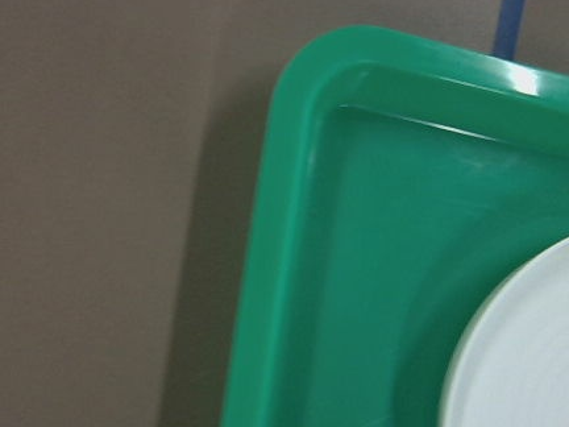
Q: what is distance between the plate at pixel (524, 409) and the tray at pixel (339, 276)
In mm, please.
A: 93
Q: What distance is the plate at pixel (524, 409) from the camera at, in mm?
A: 252
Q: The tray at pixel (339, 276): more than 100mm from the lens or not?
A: Yes
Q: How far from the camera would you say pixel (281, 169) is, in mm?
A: 212
